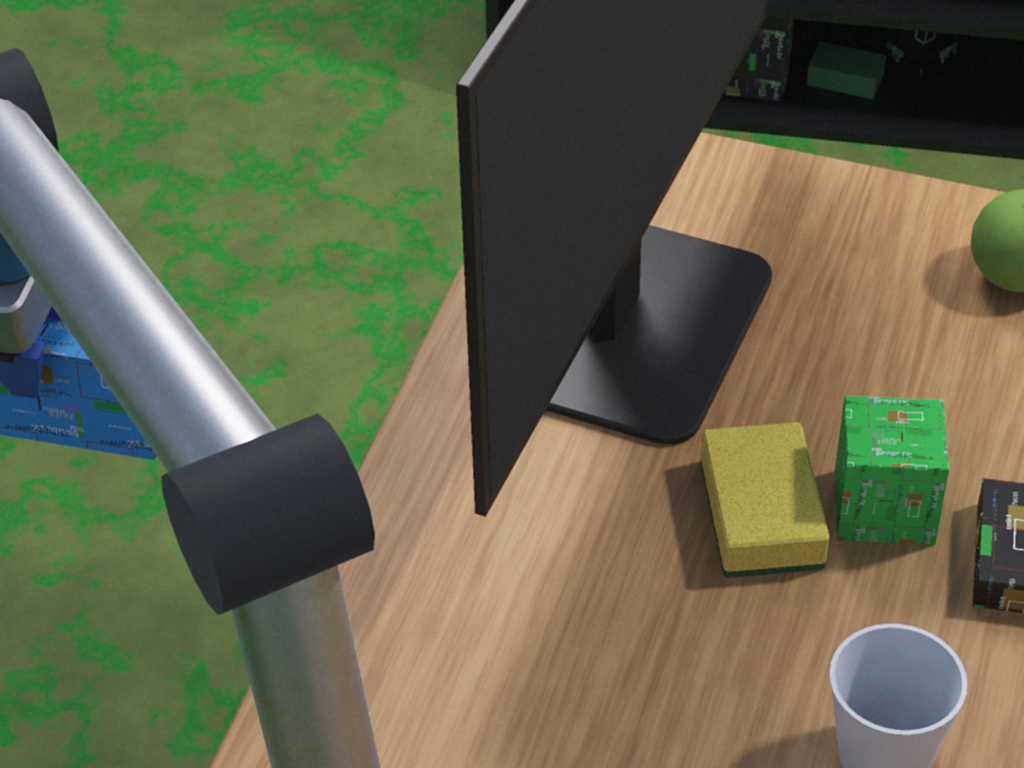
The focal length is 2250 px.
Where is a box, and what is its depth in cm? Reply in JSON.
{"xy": [891, 470], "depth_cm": 156.8}
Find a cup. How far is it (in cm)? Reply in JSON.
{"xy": [894, 696], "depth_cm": 150.3}
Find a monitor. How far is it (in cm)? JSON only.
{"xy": [579, 214], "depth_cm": 153.1}
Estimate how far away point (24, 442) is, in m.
2.581
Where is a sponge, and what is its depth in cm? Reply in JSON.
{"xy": [763, 500], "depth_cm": 160.7}
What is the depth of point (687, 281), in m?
1.802
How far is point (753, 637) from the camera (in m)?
1.568
